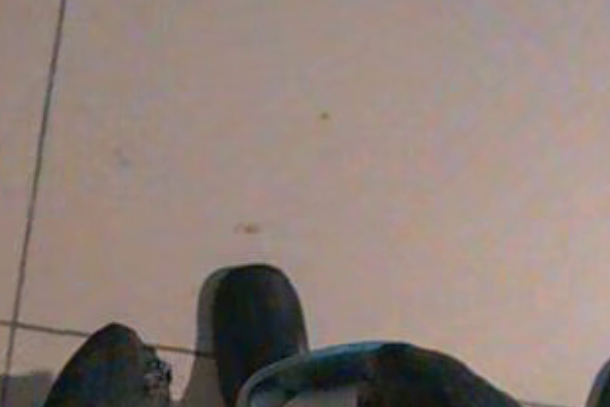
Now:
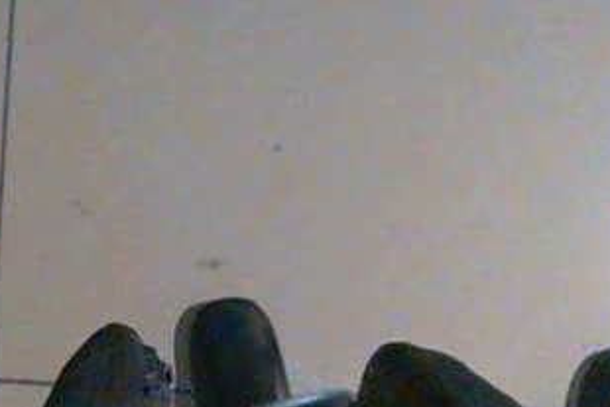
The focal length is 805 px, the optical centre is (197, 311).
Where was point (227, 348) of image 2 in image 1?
[251, 315]
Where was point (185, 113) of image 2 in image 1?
[236, 73]
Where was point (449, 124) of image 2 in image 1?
[500, 111]
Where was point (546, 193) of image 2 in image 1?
[589, 190]
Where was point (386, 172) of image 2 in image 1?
[432, 152]
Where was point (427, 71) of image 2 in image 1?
[484, 55]
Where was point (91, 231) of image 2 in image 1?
[129, 183]
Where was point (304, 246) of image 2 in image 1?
[341, 220]
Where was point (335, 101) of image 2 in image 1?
[387, 76]
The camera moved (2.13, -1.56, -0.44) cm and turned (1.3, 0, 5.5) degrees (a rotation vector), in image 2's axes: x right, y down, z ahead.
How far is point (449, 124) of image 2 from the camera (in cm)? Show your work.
Same point in image 1: (500, 111)
Lens distortion: small
Corrected for the turn = (500, 111) rotated by (-1.3, 0, -5.5) degrees = (479, 102)
Disparity in x = 479 - 449 = 30 px
Pixels from centre = 479 - 197 = 282 px
Depth = (focal length × move right - pixels from centre × move ahead) / disparity = (805 × 2.13 - 282 × (-0.44)) / 30 = (1714.65 - (-124.08)) / 30 = 1838.73 / 30 = 61.3 cm
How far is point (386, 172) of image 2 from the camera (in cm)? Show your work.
Same point in image 1: (432, 152)
Lens distortion: small
Corrected for the turn = (432, 152) rotated by (-1.3, 0, -5.5) degrees = (416, 149)
Disparity in x = 416 - 386 = 30 px
Pixels from centre = 416 - 197 = 219 px
Depth = (focal length × move right - pixels from centre × move ahead) / disparity = (805 × 2.13 - 219 × (-0.44)) / 30 = (1714.65 - (-96.36)) / 30 = 1811.01 / 30 = 60.4 cm
